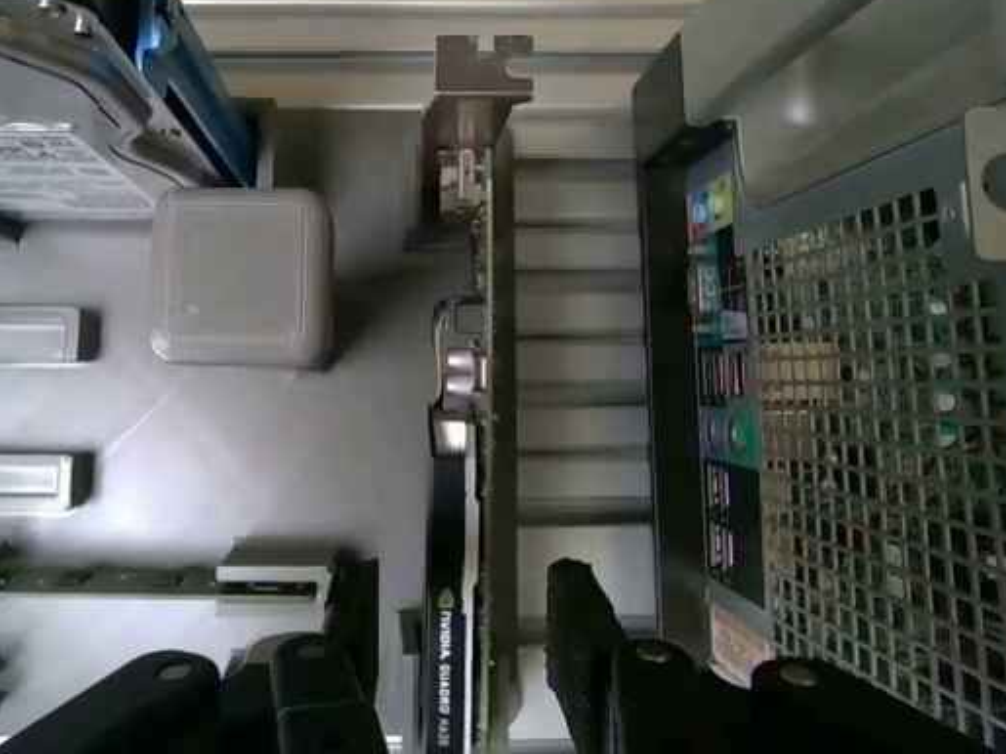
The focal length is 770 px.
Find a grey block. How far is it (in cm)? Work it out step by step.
Location: (239, 274)
Edges: (153, 278), (333, 278)
Apparent size = 333 - 153 = 180 px
True size ≈ 2.9 cm
Depth = focal length · true size / apparent size = 770 · 2.9 / 180 = 12.4 cm
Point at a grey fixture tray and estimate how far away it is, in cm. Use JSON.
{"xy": [344, 463], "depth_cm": 25.8}
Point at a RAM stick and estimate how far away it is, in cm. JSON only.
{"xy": [71, 579], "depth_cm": 24.0}
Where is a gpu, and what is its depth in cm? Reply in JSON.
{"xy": [471, 403], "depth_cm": 18.6}
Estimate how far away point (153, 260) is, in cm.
12.5
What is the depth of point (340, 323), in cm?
26.3
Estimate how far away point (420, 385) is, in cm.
26.1
